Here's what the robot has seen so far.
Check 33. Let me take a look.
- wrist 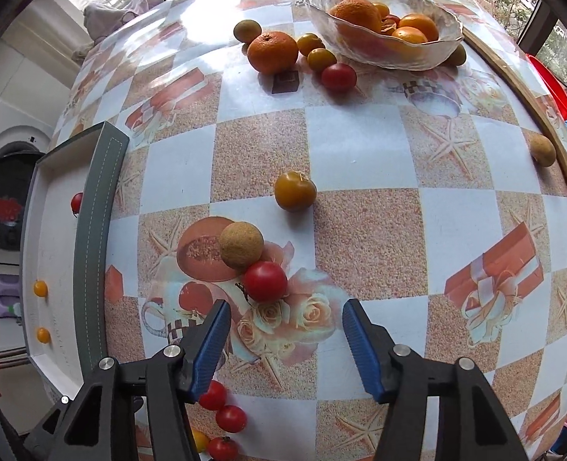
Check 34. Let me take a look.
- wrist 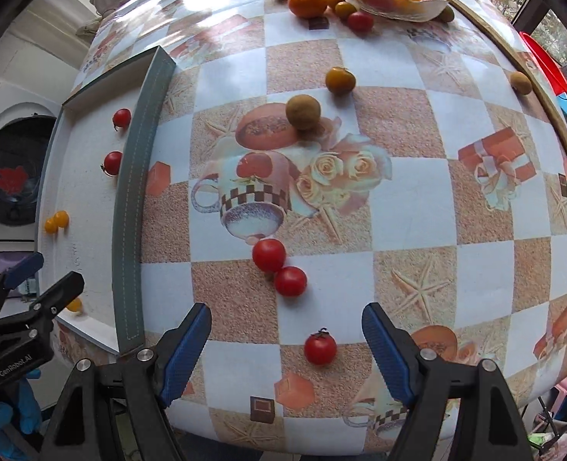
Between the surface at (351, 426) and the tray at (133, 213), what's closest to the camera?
The surface at (351, 426)
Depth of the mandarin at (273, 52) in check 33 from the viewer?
13.3 centimetres
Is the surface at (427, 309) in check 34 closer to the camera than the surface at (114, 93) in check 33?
Yep
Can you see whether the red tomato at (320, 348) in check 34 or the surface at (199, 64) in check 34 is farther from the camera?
The surface at (199, 64) in check 34
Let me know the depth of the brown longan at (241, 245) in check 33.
11.8 centimetres
